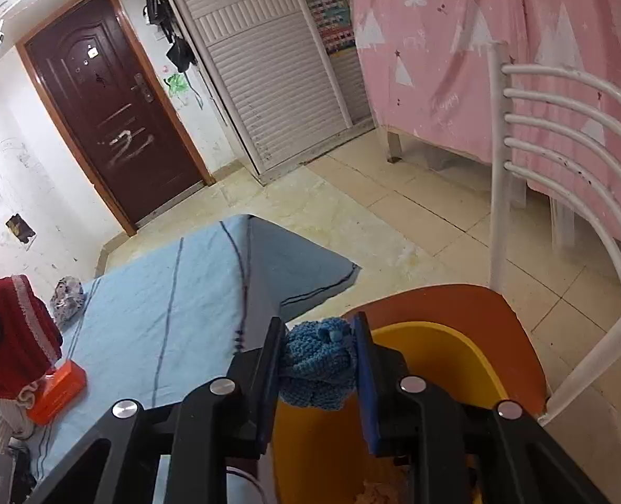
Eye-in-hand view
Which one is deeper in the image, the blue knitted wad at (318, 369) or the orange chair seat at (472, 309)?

The orange chair seat

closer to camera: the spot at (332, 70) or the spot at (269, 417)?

The spot at (269, 417)

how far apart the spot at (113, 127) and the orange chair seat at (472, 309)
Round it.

About 9 feet

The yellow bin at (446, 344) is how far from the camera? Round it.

About 1 foot

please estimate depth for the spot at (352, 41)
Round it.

About 6 feet

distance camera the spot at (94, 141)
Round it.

About 7 feet

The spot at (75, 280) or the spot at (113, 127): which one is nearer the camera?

The spot at (75, 280)

